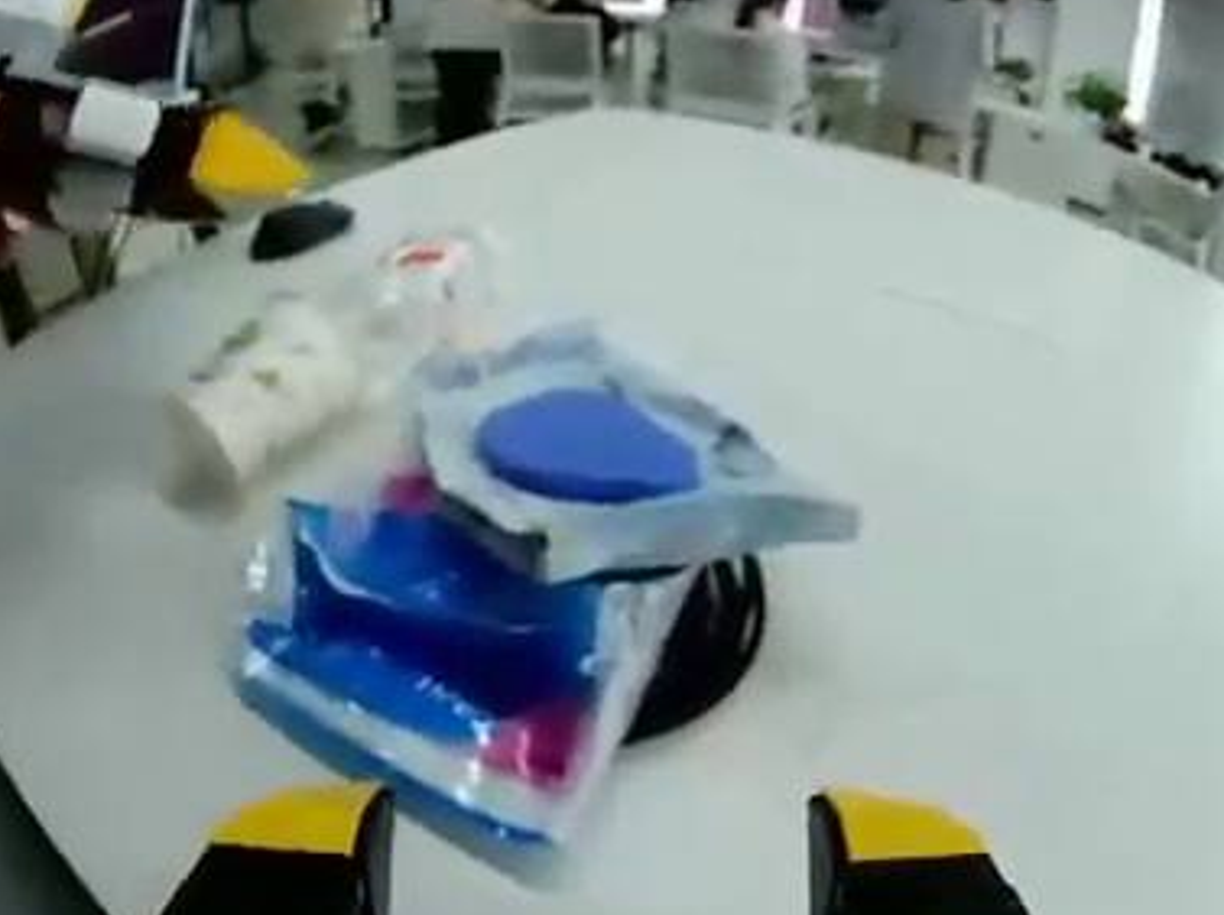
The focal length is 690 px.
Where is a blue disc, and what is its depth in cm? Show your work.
Position in the image: (586, 446)
Edges: (478, 446), (689, 446)
Size in the image = 689 − 478 = 211 px
True size ≈ 8.1 cm
Depth = focal length × true size / size in the image = 690 × 8.1 / 211 = 26.5 cm
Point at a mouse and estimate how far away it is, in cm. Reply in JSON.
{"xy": [303, 225], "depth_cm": 51.9}
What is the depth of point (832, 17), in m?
2.575
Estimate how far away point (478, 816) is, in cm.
16.6
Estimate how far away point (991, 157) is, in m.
2.454
